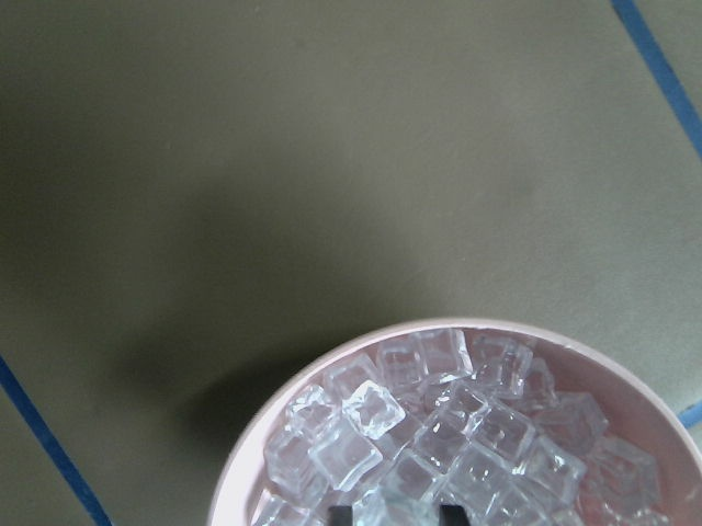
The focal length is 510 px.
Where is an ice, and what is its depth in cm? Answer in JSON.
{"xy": [371, 408], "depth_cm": 22.8}
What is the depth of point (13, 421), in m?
0.297
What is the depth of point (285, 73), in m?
0.278
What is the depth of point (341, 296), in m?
0.286
